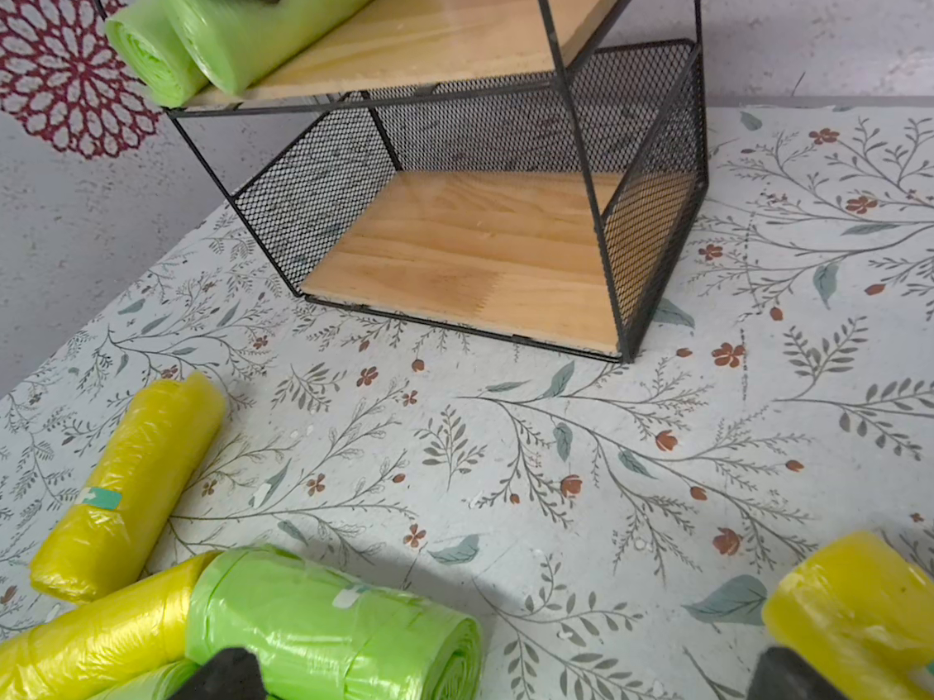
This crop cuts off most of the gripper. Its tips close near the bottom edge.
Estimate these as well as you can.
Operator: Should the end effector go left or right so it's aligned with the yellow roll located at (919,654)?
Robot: Right
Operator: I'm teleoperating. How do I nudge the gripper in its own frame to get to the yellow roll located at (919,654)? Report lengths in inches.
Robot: Right 4.8 in, then down 2.2 in, then forward 2.0 in
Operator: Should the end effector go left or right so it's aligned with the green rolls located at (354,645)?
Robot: Left
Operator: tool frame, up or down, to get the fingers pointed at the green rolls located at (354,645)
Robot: Down
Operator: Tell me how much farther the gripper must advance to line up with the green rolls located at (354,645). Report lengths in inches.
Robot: Approximately 3.4 in
